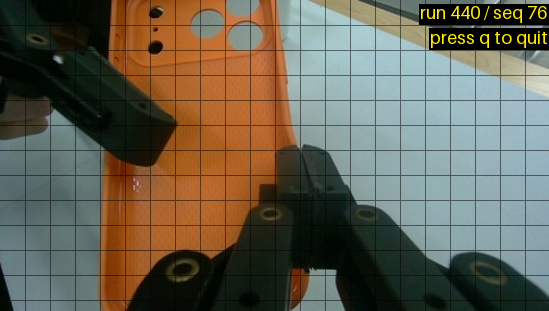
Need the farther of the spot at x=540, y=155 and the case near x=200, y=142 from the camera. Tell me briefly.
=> The spot at x=540, y=155, it's more distant.
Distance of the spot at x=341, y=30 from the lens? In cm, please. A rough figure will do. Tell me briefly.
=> About 42 centimetres.
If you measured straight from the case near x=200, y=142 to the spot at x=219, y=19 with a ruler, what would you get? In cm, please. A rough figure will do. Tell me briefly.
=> Somewhere around 7 centimetres.
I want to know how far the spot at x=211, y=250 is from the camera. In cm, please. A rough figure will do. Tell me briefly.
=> It's about 9 centimetres away.
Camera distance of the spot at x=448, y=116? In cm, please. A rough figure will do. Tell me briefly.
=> 30 centimetres or so.
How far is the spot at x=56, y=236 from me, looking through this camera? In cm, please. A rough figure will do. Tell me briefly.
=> I'd say 23 centimetres.
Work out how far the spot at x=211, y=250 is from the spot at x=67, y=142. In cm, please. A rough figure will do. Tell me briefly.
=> Estimated: 29 centimetres.
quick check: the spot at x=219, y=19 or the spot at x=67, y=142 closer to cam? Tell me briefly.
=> The spot at x=219, y=19 is closest.
